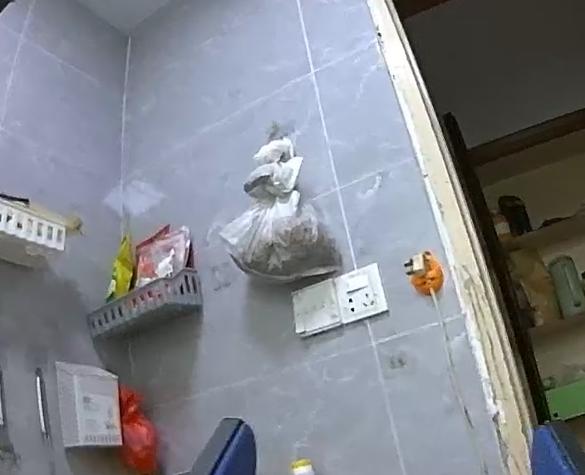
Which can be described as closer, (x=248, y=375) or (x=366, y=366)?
(x=366, y=366)

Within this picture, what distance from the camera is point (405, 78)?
95.8 centimetres

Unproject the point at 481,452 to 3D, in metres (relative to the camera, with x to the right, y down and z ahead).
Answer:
(0.281, 0.328, 0.690)

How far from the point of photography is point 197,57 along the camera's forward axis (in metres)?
1.299

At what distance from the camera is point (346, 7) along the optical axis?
109.1 centimetres

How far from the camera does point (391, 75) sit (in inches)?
38.27

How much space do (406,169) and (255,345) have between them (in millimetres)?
425

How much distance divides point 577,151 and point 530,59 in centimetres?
51.8

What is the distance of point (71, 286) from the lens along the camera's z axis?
3.455ft

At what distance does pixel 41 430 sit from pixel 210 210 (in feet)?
1.882

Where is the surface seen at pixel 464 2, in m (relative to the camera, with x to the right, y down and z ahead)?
(0.524, -0.788, 1.484)

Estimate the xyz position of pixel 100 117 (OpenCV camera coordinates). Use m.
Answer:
(-0.536, -0.335, 1.322)

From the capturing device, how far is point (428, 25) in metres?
1.594

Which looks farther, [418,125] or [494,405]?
[418,125]

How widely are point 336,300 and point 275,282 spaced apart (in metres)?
0.135

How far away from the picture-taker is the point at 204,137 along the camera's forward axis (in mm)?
1183

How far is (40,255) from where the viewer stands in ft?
3.026

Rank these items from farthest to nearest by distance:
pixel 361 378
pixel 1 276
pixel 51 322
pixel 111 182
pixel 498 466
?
pixel 111 182, pixel 51 322, pixel 1 276, pixel 361 378, pixel 498 466

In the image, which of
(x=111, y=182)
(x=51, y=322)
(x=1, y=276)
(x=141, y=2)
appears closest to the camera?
(x=1, y=276)

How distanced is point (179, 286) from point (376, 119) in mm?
498

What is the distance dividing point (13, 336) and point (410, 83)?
908 mm

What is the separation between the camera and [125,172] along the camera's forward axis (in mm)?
1312
